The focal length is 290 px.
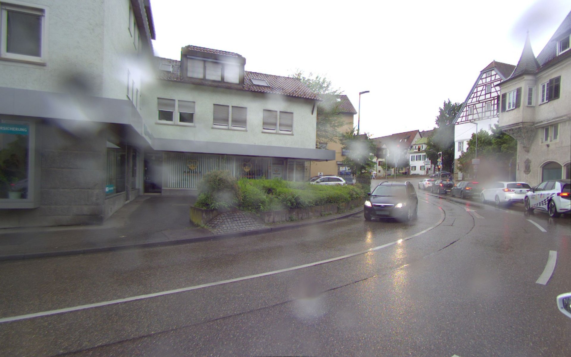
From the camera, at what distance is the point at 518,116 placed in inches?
885

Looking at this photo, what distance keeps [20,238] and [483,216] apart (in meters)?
15.6

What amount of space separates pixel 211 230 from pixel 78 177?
4096mm

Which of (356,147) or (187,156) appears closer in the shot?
(187,156)

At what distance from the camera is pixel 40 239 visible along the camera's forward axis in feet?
26.7

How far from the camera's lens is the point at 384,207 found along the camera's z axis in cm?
1170

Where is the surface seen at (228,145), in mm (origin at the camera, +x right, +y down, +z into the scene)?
(-3648, -2119, 18140)

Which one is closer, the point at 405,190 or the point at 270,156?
the point at 405,190

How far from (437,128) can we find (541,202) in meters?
68.1

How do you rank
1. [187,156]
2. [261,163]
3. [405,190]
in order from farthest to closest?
[261,163] > [187,156] > [405,190]

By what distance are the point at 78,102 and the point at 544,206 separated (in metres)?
18.0

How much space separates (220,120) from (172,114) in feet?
9.35

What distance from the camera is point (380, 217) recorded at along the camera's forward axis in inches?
464

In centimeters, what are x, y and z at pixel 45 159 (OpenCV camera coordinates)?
(-677, -57, 819)

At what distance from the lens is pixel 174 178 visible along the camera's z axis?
710 inches

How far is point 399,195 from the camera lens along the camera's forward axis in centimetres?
1166

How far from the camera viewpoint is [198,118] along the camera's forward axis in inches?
719

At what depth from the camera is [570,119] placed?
62.7ft

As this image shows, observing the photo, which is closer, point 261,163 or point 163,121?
point 163,121

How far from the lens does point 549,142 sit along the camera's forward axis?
20965 mm

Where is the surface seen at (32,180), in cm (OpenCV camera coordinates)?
(-698, -1, 802)

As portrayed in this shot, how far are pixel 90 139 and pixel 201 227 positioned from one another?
13.4 ft

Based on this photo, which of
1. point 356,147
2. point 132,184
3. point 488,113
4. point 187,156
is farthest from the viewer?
point 488,113
